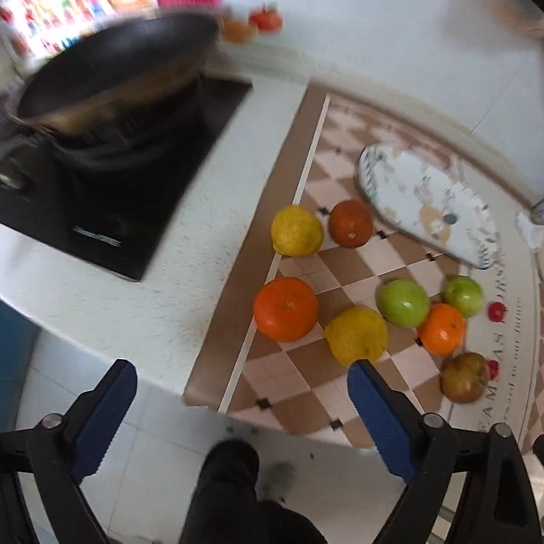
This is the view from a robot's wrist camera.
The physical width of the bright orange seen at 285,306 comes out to 61 mm.
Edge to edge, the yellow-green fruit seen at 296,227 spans 54 mm.
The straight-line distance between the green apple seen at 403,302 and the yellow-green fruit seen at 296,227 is 138 mm.
